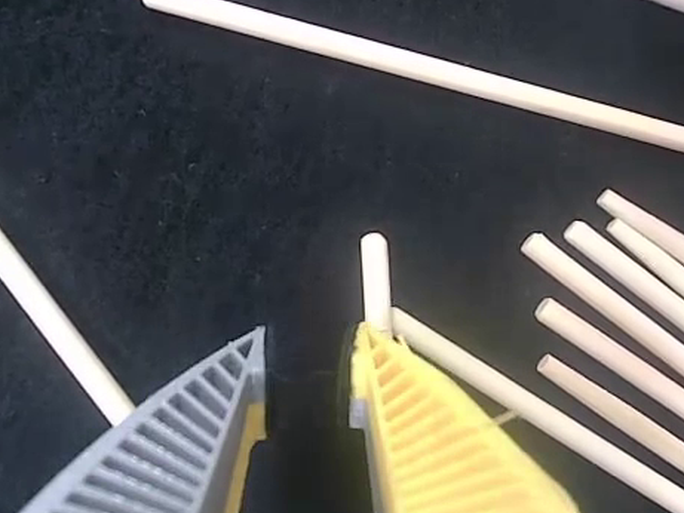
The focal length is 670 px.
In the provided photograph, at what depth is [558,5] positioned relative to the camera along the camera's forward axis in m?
0.164

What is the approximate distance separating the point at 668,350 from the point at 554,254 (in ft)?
0.108

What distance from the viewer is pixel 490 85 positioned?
0.159 m

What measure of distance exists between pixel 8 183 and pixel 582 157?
130 millimetres

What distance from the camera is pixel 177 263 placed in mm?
149

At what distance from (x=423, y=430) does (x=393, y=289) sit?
0.052 m

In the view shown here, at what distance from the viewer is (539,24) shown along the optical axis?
0.163m

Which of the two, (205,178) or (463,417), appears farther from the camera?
(205,178)

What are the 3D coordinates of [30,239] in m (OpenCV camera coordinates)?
(-0.068, -0.004, 0.147)

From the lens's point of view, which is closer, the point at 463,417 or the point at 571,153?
the point at 463,417

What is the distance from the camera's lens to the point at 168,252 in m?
0.149

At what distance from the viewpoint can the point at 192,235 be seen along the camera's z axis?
0.150m

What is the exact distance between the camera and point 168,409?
0.331 ft

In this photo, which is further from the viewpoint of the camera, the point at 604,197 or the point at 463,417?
the point at 604,197

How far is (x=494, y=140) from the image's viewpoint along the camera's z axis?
15.8 cm

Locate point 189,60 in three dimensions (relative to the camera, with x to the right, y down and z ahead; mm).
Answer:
(-35, -45, 156)

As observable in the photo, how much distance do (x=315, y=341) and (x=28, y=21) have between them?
9.7 cm

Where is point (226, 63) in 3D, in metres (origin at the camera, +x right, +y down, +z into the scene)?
(-0.027, -0.045, 0.156)

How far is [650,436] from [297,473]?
3.07 inches

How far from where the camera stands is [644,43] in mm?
164

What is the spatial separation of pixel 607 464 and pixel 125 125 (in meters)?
0.130
